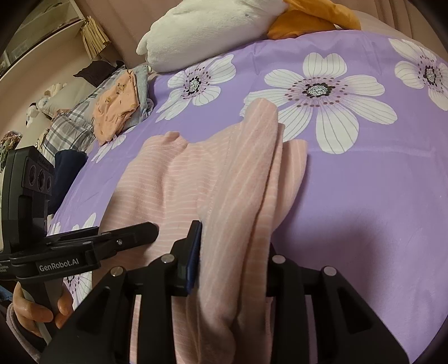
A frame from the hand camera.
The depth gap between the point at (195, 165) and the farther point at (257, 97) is 3.2 inches.
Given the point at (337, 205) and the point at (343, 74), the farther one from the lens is the point at (343, 74).
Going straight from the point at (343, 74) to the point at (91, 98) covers 48.9 inches.
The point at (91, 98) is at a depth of 30.2 inches.
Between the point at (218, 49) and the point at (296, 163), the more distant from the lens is the point at (218, 49).
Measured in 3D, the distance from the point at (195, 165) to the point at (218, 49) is 13.5 inches.
